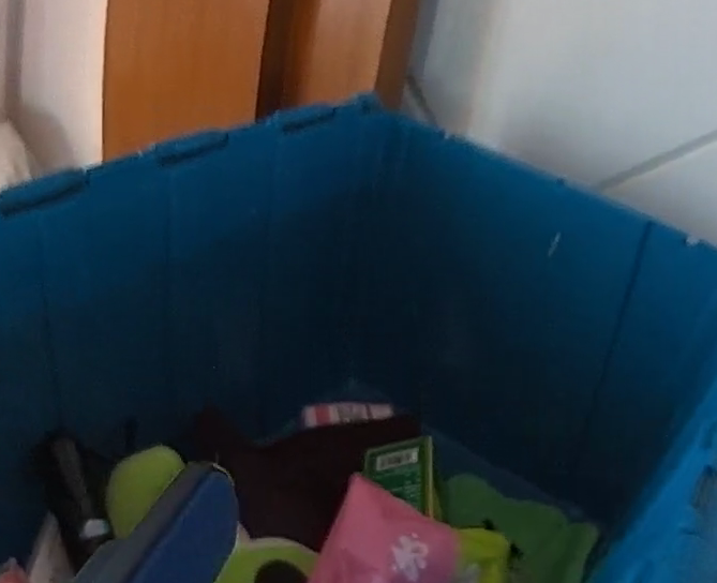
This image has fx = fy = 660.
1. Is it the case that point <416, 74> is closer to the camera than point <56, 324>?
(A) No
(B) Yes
A
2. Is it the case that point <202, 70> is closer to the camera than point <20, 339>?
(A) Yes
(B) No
B
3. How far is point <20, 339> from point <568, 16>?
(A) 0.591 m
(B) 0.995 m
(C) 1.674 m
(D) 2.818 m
A
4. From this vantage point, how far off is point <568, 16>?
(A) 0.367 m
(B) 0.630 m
B
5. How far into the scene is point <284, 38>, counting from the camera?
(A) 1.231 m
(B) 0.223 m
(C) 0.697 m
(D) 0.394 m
C
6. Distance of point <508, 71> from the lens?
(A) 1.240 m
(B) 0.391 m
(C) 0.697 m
C
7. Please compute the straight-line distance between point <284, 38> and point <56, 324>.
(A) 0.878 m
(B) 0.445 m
B
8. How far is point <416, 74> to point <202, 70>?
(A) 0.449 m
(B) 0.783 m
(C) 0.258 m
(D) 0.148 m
C
